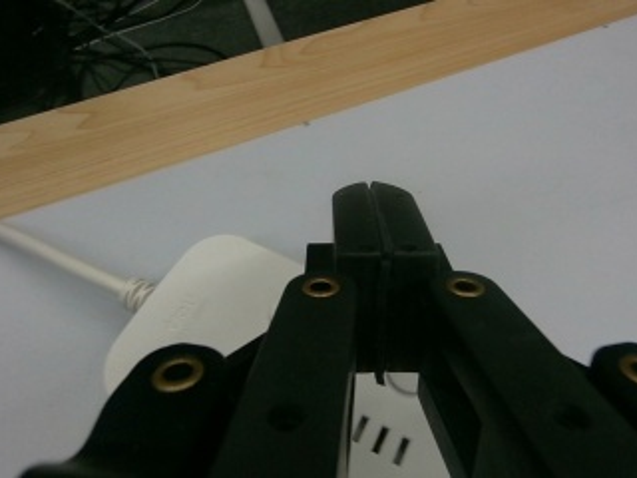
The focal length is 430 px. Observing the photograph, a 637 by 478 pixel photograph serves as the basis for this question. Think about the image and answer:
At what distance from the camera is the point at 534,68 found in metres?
0.249

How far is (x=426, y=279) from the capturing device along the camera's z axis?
3.17 inches

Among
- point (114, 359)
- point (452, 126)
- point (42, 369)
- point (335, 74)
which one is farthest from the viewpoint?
point (335, 74)

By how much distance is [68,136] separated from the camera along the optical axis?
27.2 centimetres

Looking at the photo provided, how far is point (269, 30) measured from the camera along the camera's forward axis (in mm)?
1385

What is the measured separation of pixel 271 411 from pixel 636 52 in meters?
0.312

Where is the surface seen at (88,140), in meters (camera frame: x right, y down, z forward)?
(-0.140, -0.060, 0.269)

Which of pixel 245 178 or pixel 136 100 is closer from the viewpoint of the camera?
pixel 245 178

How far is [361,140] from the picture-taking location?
0.741ft

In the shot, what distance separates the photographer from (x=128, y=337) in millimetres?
141

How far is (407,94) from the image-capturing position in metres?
0.242

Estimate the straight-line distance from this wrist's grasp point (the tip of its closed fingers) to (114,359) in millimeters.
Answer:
90

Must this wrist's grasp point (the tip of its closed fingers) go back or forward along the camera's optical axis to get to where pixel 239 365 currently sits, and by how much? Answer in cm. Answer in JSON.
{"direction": "back", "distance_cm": 4.0}

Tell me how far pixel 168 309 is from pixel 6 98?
1438 millimetres

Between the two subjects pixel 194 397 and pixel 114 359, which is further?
pixel 114 359

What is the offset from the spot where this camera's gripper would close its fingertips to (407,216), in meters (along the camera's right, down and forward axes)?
(0.010, 0.000, -0.013)

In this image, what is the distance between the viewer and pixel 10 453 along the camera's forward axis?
15.6 cm

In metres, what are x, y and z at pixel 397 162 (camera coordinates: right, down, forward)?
(0.040, -0.039, 0.216)

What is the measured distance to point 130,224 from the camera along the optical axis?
207mm

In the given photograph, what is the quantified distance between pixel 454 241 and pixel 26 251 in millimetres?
194

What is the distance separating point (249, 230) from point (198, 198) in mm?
33

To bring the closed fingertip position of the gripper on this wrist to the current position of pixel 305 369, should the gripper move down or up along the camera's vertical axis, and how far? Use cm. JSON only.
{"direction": "down", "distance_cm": 2.2}

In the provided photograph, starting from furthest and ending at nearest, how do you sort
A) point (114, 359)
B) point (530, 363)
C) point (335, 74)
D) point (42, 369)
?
point (335, 74) → point (42, 369) → point (114, 359) → point (530, 363)

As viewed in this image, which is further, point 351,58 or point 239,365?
point 351,58

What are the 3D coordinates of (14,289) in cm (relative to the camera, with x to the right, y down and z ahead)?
(-13.1, 2.2, 19.2)

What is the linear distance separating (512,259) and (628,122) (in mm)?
115

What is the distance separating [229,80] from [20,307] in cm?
18.2
